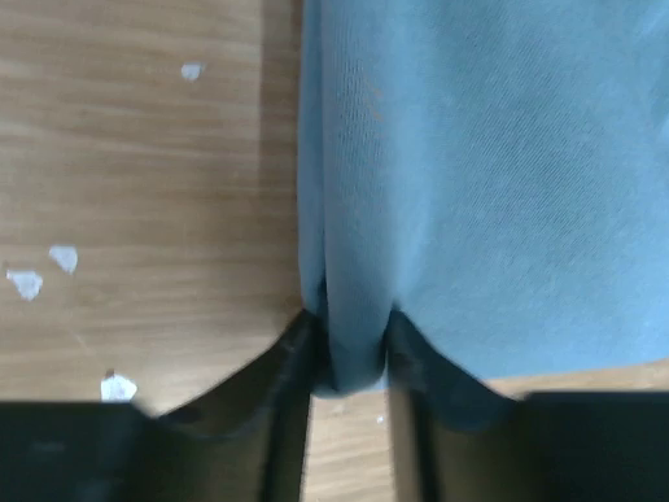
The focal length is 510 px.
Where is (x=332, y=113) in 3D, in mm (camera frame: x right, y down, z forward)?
(0, -31, 114)

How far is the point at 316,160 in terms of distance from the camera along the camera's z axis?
122 millimetres

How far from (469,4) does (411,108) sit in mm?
27

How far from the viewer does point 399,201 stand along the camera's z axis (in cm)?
13.0

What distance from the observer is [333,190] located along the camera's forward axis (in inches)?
4.77

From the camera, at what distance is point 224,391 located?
0.09 m

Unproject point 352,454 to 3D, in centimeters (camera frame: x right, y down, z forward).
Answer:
(0.7, 7.6, 18.9)

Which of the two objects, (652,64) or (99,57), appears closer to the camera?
(99,57)

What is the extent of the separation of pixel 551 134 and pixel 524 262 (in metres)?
0.04

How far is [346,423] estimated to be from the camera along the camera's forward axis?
0.18 metres

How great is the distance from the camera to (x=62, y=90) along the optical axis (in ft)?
0.34

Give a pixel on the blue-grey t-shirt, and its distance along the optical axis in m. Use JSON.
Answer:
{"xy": [519, 152], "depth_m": 0.139}

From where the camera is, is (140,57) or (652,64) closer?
(140,57)

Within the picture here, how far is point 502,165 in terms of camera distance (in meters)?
0.14

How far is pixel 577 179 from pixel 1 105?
0.14 meters

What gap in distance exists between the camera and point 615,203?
15.7cm

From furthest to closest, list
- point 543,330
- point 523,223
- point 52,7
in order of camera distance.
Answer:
1. point 543,330
2. point 523,223
3. point 52,7

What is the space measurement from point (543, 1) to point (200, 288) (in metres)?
0.11
